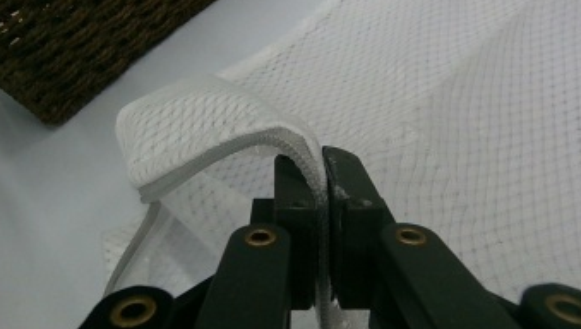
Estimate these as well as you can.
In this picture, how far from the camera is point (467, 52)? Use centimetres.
23.8 cm
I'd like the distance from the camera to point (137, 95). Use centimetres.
28.6 cm
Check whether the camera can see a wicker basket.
Yes
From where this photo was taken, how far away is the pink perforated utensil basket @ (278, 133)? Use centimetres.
I can't spot any pink perforated utensil basket.
